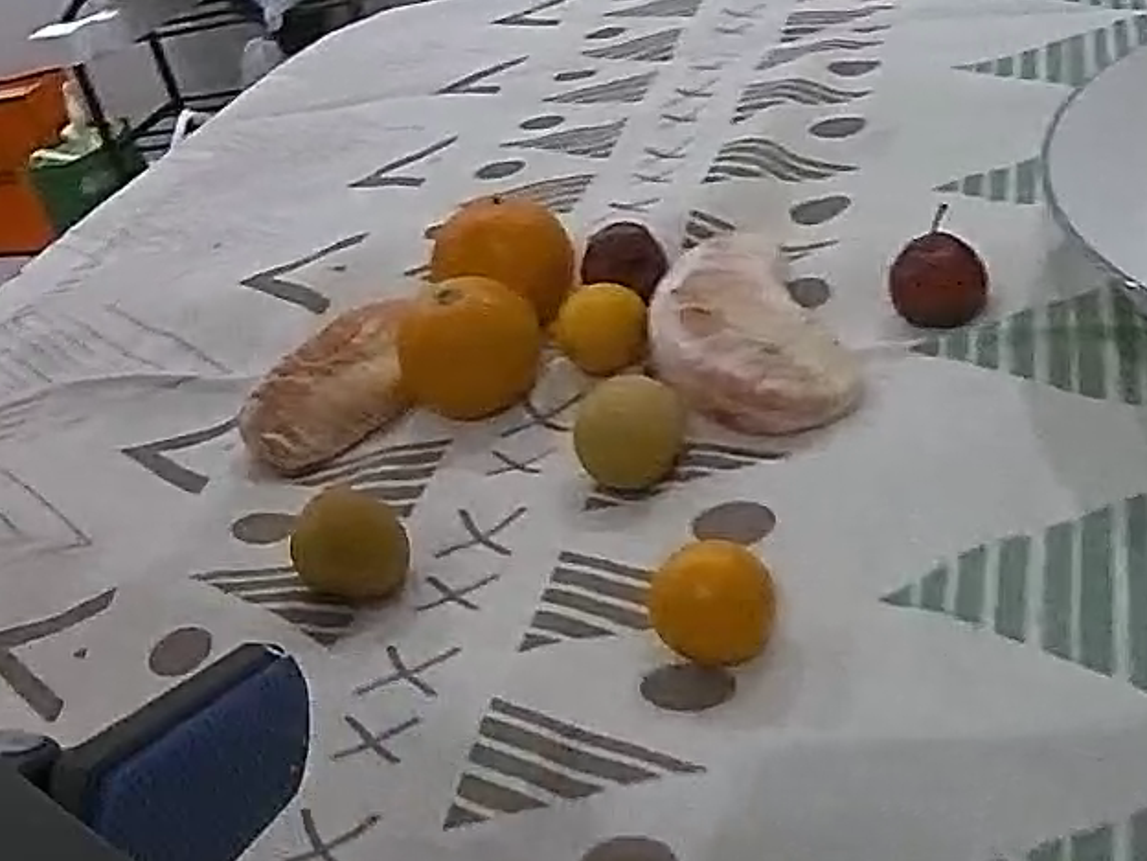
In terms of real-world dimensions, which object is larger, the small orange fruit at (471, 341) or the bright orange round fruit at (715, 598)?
the small orange fruit
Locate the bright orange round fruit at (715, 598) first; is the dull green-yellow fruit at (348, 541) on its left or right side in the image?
left
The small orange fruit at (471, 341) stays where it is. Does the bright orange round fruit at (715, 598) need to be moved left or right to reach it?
left
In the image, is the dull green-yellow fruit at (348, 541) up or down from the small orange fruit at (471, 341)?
down
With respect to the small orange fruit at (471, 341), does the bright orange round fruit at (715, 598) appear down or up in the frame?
down
